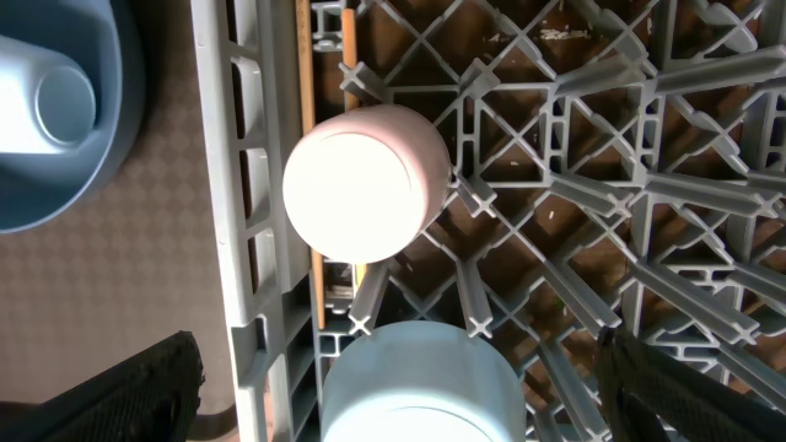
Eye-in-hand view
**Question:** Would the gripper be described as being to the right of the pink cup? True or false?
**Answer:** True

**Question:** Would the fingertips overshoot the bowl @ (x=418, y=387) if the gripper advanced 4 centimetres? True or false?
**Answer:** False

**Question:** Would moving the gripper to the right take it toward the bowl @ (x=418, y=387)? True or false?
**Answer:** True

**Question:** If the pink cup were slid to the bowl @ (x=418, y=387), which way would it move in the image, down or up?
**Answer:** Down

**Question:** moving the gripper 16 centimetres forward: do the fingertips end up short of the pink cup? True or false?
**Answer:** False

